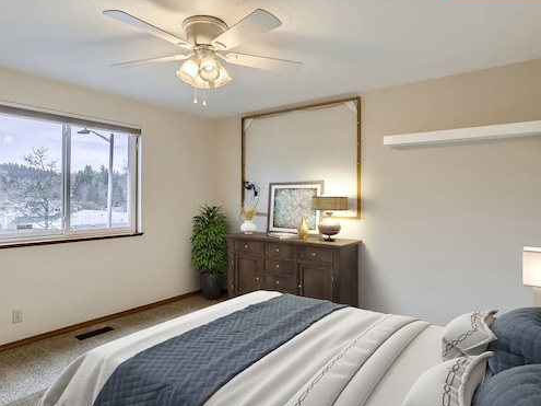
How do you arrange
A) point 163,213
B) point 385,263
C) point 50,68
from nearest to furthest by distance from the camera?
point 50,68, point 385,263, point 163,213

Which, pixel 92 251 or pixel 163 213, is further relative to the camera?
pixel 163 213

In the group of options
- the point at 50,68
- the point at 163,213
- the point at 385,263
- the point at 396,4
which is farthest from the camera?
the point at 163,213

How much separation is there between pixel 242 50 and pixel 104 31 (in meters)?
0.98

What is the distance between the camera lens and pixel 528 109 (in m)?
3.02

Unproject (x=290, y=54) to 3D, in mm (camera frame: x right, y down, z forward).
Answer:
(153, -1166, 2784)

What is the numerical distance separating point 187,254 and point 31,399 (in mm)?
2552

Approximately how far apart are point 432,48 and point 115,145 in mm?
3317

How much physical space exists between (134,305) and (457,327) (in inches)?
140

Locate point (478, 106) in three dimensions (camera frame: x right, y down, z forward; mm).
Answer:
(1849, -856, 3203)

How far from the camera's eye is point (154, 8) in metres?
2.10

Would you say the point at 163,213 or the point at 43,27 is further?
the point at 163,213

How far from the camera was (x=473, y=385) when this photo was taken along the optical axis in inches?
46.2

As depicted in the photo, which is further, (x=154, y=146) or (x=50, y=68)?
(x=154, y=146)

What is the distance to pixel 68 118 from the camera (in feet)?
11.5

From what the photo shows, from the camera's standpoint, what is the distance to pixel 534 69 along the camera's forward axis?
298 centimetres

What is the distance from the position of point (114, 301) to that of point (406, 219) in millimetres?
3251

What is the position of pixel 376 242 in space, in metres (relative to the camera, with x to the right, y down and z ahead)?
(1.11, 0.42, 3.75)

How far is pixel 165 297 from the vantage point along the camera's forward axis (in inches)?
175

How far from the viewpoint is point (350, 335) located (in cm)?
186

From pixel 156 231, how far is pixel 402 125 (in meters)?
3.05

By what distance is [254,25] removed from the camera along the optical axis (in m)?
1.87

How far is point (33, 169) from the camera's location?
10.9 ft
